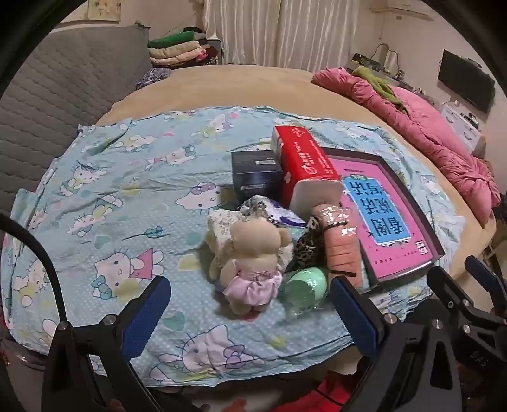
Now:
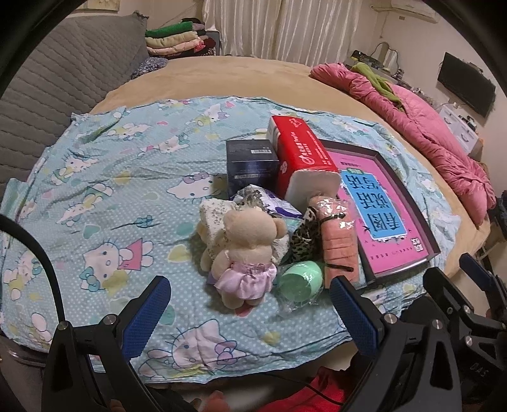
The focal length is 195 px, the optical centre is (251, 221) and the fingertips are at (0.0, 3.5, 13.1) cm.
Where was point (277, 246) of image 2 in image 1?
[282, 254]
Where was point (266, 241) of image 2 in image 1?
[271, 249]
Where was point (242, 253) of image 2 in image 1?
[248, 262]
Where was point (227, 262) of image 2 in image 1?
[234, 271]
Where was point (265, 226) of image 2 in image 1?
[269, 235]
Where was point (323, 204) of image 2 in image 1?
[326, 212]
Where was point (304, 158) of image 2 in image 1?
[307, 168]
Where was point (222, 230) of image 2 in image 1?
[229, 240]
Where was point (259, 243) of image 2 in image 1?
[265, 252]
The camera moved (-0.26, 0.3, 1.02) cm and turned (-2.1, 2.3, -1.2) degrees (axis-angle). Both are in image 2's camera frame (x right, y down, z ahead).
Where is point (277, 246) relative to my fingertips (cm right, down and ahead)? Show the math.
Same point in image 1: (282, 254)
Lens distortion: small
Without the rotation = (282, 254) rotated by (2.1, -2.3, 1.2) degrees = (273, 247)
Disparity in x = 273 - 277 = -4 px, too small to triangulate
Estimated depth ≈ 21.0 cm
Right of the camera = (x - centre x) * depth / focal length = (277 - 251) * 21.0 / 195 = 2.8 cm
Down from the camera = (y - centre y) * depth / focal length = (246 - 221) * 21.0 / 195 = 2.7 cm
From the fingertips = (right, down, depth) - fingertips = (2.8, 2.7, 21.0) - (0.0, 3.5, 13.1) = (2.8, -0.8, 7.9) cm
Would closing now pinch that exact spot? no
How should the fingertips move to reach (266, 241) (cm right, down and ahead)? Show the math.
Same point in image 1: (271, 249)
Lens distortion: small
Without the rotation = (271, 249) rotated by (2.1, -2.3, 1.2) degrees = (263, 242)
Disparity in x = 263 - 266 = -3 px, too small to triangulate
Estimated depth ≈ 18.2 cm
Right of the camera = (x - centre x) * depth / focal length = (266 - 251) * 18.2 / 195 = 1.4 cm
Down from the camera = (y - centre y) * depth / focal length = (241 - 221) * 18.2 / 195 = 1.9 cm
From the fingertips = (right, down, depth) - fingertips = (1.4, 1.9, 18.2) - (0.0, 3.5, 13.1) = (1.4, -1.6, 5.1) cm
Would closing now pinch that exact spot? no
